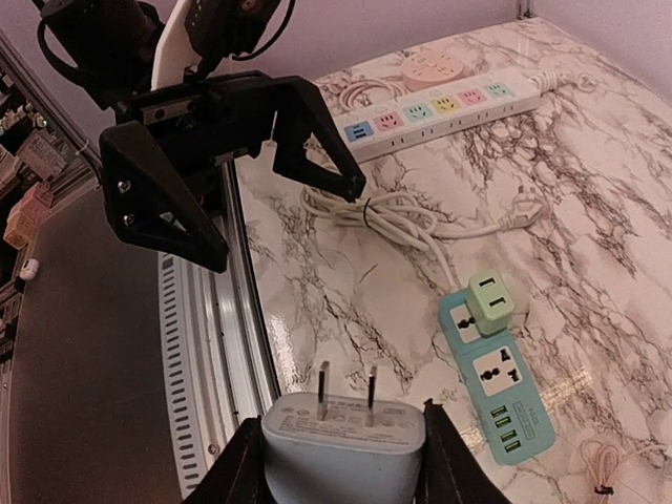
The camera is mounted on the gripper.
[request] What distance separates pixel column 394, row 282 from the plug at column 343, row 441? I need it in cm. No need to be exact. Tell me briefly.
[reply] The distance is about 29 centimeters.
[request] I'm checking: pixel column 339, row 385 further than 10 centimeters from the camera?
[reply] Yes
[request] What is the Euclidean distance between pixel column 614, row 60 and pixel column 151, row 222? I need it in cm. No need to be exact. Tell me briefly.
[reply] About 77 centimeters, straight-line.
[request] Quick one: depth of the plug at column 343, row 441? I need it in cm. No need to be exact. Tell me briefly.
[reply] The depth is 8 centimeters.
[request] What depth would a depth sensor at the camera report for pixel column 394, row 282? I need it in cm. No need to be exact. Tell me briefly.
[reply] Around 36 centimeters.
[request] Depth to pixel column 97, row 55, please. I need it in cm. No need to be exact. Tell me briefly.
[reply] Estimated at 17 centimeters.
